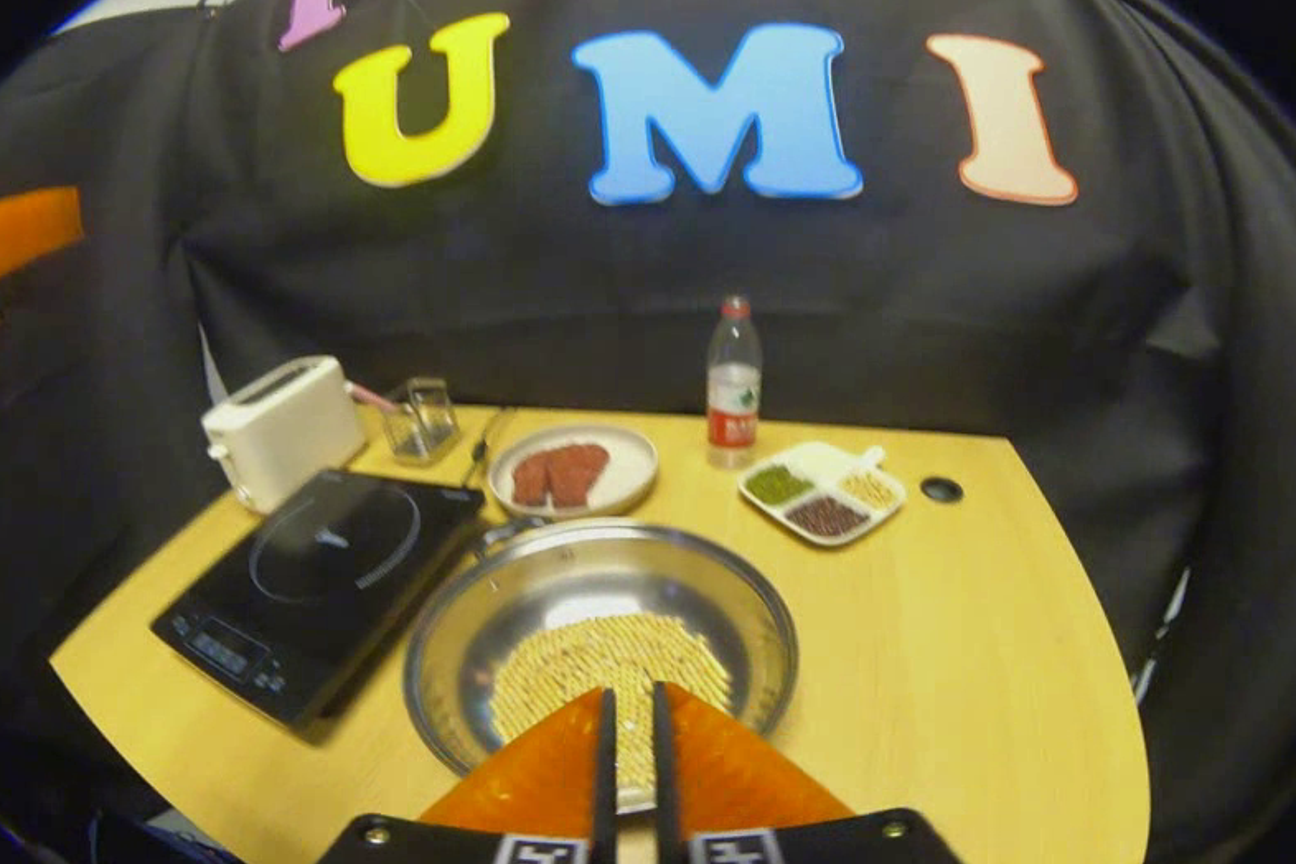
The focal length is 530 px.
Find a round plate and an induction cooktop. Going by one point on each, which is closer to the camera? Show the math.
Round plate: at (622, 485), depth ≈ 63.1 cm
Induction cooktop: at (299, 601), depth ≈ 38.7 cm
Comparison: 38.7 < 63.1
Answer: induction cooktop
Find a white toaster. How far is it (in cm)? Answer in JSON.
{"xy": [284, 427], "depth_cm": 56.7}
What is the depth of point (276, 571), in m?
0.418
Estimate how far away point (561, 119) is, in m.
0.561
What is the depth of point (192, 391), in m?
0.774
